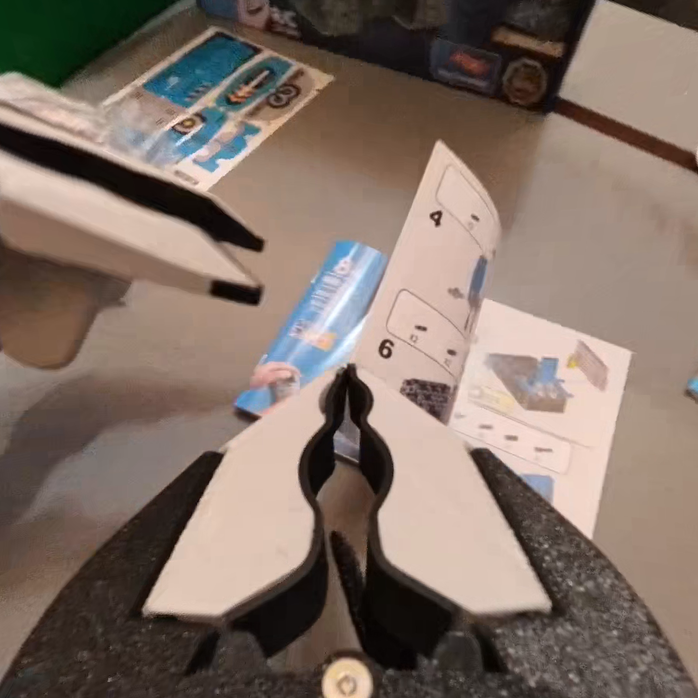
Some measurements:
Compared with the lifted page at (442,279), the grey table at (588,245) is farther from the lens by 0.128 meters.
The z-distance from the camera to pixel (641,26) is 0.428 meters.
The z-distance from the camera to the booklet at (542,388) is 0.235 meters.
